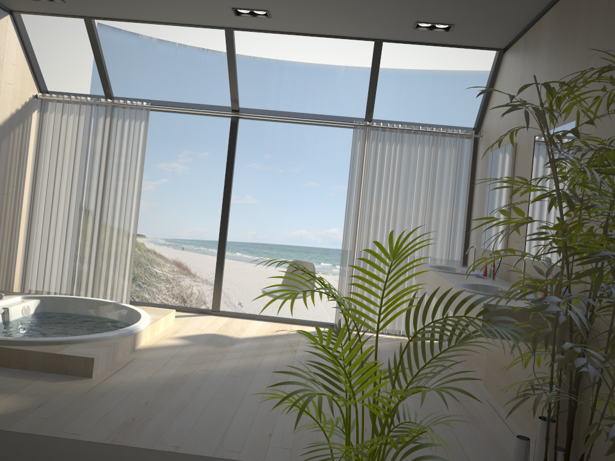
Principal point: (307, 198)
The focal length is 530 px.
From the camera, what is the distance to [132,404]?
294 cm

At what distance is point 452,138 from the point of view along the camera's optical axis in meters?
5.24

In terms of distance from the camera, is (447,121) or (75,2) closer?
(75,2)

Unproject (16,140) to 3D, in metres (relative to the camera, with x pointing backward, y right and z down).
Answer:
(-5.26, -2.88, -0.57)

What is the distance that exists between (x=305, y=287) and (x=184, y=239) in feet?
35.6

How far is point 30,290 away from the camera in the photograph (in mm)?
5443

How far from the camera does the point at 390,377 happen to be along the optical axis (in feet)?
5.69

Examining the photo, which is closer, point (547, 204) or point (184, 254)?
point (547, 204)

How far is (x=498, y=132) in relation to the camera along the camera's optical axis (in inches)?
184

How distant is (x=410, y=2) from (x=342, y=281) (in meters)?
2.69

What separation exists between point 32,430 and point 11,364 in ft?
3.19

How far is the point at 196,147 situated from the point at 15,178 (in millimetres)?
10136

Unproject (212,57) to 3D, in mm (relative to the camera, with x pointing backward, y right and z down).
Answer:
(-15466, -2752, -4095)

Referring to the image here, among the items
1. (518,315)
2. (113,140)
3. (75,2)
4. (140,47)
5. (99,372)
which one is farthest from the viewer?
(140,47)

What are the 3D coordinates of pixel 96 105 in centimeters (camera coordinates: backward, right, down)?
(-550, -218, -96)

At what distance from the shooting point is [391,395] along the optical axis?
153 centimetres

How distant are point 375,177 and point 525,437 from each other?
2.97m

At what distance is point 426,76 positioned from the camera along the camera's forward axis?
50.3 ft

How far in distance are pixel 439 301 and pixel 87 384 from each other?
2405 mm

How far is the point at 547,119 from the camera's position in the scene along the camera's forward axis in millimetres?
3550

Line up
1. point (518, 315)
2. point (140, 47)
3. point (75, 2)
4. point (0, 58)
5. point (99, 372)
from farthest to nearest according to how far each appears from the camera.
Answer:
point (140, 47) → point (0, 58) → point (75, 2) → point (99, 372) → point (518, 315)

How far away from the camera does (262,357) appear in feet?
13.5

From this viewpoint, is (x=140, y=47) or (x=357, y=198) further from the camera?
(x=140, y=47)
